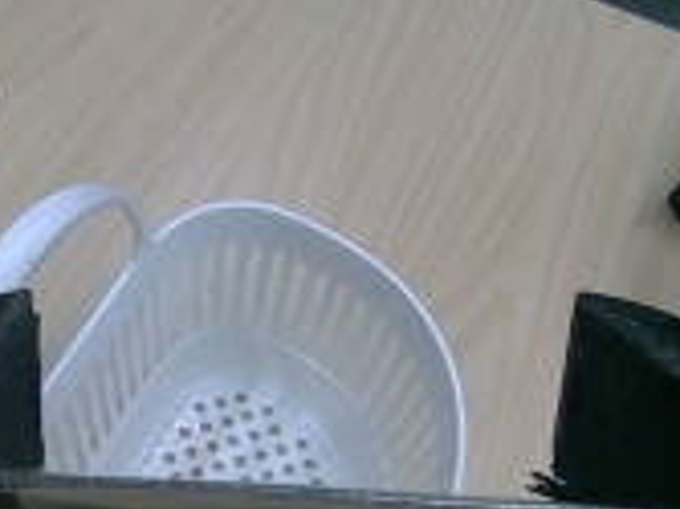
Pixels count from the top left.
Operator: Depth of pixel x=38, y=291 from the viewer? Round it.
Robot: That's 36 centimetres.
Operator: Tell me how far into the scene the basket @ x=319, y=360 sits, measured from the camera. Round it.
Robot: About 32 centimetres.
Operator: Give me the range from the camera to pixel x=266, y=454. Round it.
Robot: 34 centimetres.
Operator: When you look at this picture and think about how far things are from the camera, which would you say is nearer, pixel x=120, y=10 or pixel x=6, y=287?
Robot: Looks like pixel x=6, y=287.
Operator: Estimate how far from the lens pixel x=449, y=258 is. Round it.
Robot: Close to 41 centimetres.
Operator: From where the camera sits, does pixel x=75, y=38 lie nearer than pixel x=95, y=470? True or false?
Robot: False.
